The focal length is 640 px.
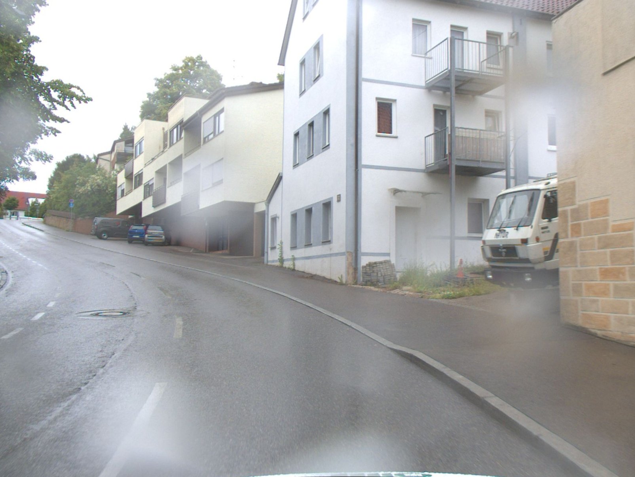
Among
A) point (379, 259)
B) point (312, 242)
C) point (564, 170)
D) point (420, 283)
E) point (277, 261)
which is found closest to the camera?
point (564, 170)

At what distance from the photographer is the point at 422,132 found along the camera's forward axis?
66.0 feet

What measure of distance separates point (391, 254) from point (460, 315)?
7305 mm

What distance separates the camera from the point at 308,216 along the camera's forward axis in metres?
23.3

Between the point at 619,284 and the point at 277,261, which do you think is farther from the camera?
the point at 277,261

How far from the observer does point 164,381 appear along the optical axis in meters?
7.18

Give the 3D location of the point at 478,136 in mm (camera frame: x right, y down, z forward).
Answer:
(4818, -2892, 18954)

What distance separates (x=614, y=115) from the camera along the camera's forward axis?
8.62 m

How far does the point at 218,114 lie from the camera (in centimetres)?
3621

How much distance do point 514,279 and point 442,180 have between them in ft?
26.6

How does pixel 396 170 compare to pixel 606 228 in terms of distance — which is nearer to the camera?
pixel 606 228

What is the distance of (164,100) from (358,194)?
65.7 meters

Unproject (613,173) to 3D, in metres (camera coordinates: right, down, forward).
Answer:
(4.07, -0.85, 8.64)

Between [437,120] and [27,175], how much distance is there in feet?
45.2

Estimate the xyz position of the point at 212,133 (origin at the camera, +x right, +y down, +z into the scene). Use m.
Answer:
(-5.95, -5.71, 36.89)

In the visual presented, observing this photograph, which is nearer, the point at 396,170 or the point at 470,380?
the point at 470,380

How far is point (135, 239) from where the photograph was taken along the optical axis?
165 ft

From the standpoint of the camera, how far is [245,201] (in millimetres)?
34869

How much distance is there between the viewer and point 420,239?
19.9m

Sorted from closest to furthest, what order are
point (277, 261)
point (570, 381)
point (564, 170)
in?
point (570, 381) → point (564, 170) → point (277, 261)

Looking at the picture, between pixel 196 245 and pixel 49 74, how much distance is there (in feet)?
100

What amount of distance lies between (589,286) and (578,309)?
1.40 feet

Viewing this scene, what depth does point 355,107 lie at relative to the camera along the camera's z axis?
63.9ft
